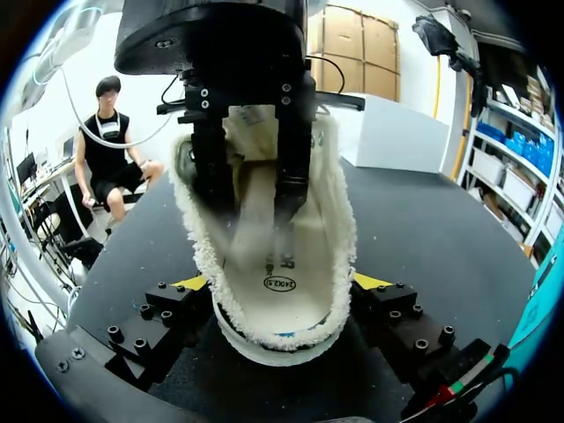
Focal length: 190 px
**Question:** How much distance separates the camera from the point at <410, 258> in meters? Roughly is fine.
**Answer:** About 0.14 meters from the camera.

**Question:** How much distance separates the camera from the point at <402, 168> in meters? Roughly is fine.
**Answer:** About 0.35 meters from the camera.

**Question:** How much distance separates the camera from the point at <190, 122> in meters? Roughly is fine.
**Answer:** About 0.09 meters from the camera.

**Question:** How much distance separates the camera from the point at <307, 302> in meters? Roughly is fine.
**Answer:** About 0.08 meters from the camera.

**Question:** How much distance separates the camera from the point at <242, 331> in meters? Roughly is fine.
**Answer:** About 0.06 meters from the camera.

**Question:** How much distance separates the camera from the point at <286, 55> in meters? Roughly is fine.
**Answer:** About 0.07 meters from the camera.

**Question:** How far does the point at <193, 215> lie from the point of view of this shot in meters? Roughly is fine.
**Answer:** 0.10 meters, roughly.

